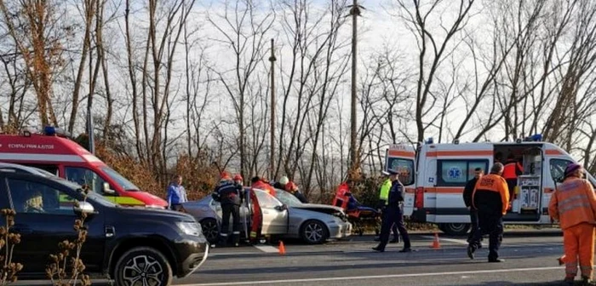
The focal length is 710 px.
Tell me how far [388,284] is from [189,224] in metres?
2.86

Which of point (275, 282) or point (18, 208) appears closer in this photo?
point (18, 208)

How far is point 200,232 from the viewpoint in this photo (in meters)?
9.26

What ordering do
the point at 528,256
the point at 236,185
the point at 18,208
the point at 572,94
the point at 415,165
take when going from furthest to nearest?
the point at 572,94
the point at 415,165
the point at 236,185
the point at 528,256
the point at 18,208

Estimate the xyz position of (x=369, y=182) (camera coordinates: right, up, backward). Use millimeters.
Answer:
(2271, -1250, -22500)

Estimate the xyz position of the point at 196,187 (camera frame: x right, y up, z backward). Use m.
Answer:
(-3.96, -1.74, -27.75)

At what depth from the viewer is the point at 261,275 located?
10.7 meters

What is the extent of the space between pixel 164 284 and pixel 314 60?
28.0 meters

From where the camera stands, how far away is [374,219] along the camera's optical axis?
68.3ft

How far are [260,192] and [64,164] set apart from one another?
4.32m

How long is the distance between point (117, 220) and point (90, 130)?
376 inches

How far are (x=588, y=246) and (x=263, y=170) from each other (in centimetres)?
3080

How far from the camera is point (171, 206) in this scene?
56.8ft

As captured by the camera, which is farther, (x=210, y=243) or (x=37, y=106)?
(x=37, y=106)

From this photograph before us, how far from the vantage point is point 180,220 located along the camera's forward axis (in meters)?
8.95

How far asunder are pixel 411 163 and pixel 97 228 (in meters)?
12.5

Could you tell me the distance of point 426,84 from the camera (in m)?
32.9

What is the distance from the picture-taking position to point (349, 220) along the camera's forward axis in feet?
67.1

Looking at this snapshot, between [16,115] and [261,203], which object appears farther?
[16,115]

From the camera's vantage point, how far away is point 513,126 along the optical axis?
116ft

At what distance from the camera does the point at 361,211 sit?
20328 mm

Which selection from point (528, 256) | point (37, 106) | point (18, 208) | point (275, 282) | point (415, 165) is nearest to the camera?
point (18, 208)

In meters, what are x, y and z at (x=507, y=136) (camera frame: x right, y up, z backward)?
(10.36, 0.32, -35.19)
